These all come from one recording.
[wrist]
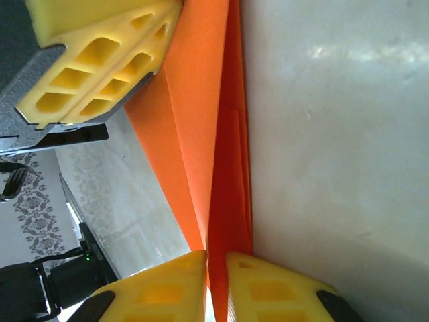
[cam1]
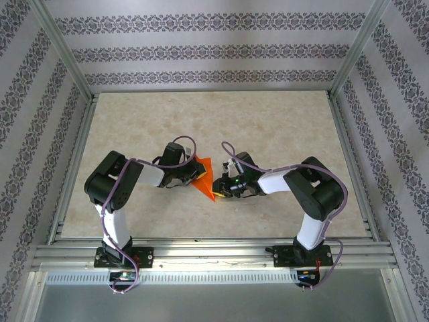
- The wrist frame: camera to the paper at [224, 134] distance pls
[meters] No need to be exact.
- 0.08 meters
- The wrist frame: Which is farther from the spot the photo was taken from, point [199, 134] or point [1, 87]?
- point [199, 134]
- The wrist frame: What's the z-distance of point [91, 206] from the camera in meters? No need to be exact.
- 0.34 meters
